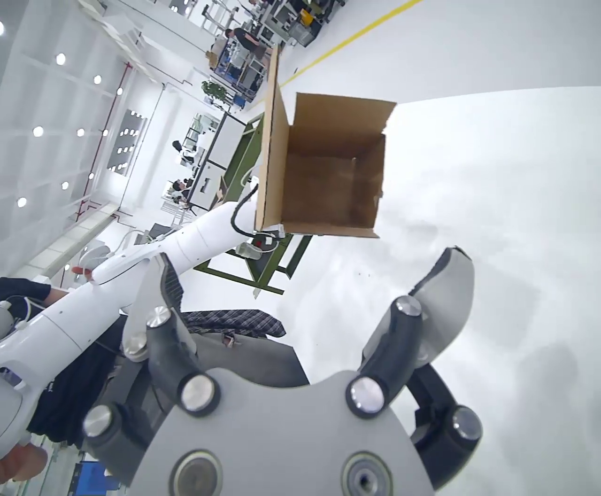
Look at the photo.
How far apart are pixel (x=374, y=250) and pixel (x=466, y=70) in real space, point to point?
Answer: 1396 mm
Camera-to-pixel (x=466, y=70) range?
Answer: 1081 mm
I want the one farther from the camera, pixel (x=79, y=359) or pixel (x=401, y=335).
Answer: Pixel (x=79, y=359)
